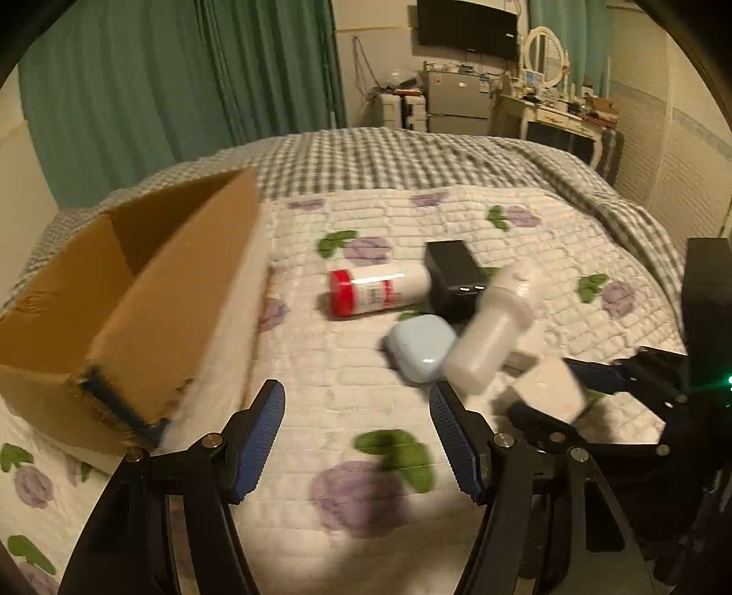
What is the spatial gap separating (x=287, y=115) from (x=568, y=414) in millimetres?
2309

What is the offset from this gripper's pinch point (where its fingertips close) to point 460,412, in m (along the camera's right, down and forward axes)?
(0.038, 0.000, -0.039)

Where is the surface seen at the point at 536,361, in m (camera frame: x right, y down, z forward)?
(0.131, 0.035, 0.171)

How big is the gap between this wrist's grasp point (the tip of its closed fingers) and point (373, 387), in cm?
4.5

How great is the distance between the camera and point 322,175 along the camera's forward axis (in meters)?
0.334

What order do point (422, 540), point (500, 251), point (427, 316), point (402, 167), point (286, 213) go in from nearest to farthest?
1. point (422, 540)
2. point (427, 316)
3. point (500, 251)
4. point (286, 213)
5. point (402, 167)

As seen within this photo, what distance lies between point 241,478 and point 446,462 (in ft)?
0.359

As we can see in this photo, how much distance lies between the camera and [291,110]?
1.671m

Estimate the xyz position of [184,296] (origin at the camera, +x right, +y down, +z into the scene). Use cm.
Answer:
(-6.9, -0.7, 9.9)

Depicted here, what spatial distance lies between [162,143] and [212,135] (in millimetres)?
576

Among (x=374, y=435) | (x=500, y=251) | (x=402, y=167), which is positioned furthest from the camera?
(x=402, y=167)

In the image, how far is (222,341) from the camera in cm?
12.8

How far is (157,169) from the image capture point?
1051mm

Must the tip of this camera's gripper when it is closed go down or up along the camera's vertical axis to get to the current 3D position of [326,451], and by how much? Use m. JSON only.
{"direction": "down", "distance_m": 0.040}

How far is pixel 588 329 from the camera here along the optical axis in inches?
7.09

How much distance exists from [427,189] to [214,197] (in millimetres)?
263

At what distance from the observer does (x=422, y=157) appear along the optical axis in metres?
0.362

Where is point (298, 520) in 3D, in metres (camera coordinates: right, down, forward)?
(-0.028, 0.104, 0.112)

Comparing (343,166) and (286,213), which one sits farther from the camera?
(343,166)

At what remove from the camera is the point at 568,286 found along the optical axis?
21.1 centimetres

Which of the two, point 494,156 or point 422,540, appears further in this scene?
point 494,156

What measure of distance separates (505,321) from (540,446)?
0.256ft

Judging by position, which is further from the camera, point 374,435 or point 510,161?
point 510,161

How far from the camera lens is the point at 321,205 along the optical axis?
30.4 cm

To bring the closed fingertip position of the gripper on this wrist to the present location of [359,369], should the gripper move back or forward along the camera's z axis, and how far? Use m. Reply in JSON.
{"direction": "forward", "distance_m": 0.052}

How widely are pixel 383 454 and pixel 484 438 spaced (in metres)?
0.075

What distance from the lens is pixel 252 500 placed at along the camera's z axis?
0.119 meters
